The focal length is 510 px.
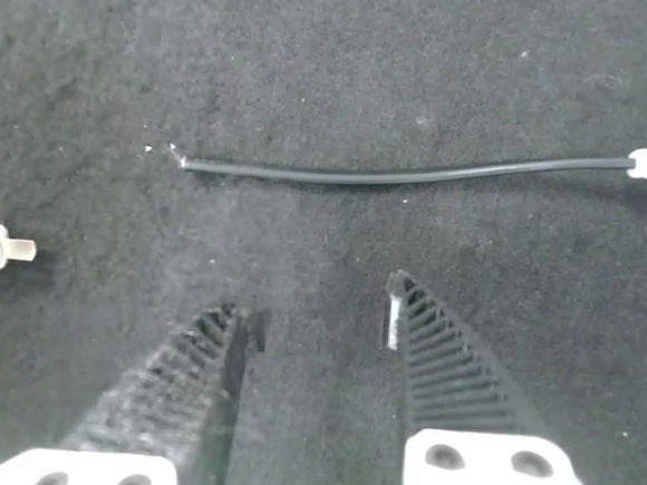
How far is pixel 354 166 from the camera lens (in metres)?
0.160

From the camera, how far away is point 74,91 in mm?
162

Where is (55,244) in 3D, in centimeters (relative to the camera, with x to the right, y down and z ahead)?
(-8.7, 0.1, 16.2)

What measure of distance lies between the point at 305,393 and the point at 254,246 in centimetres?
4.8

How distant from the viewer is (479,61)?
158 millimetres

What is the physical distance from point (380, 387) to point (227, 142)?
91mm

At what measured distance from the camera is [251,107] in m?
0.161

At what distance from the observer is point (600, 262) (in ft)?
0.513

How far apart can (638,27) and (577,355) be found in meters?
0.102

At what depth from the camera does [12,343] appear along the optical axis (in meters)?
0.163

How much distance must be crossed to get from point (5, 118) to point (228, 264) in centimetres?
8.8

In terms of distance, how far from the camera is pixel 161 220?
16.2 centimetres

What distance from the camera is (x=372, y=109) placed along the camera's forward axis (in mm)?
160

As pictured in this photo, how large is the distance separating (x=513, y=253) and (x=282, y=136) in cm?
8.0

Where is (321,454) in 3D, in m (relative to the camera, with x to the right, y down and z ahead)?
(-0.001, 0.066, 0.160)

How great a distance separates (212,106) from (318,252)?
58 millimetres

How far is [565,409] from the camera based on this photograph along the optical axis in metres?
0.156

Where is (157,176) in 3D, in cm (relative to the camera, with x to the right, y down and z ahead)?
(-5.4, -2.1, 16.2)
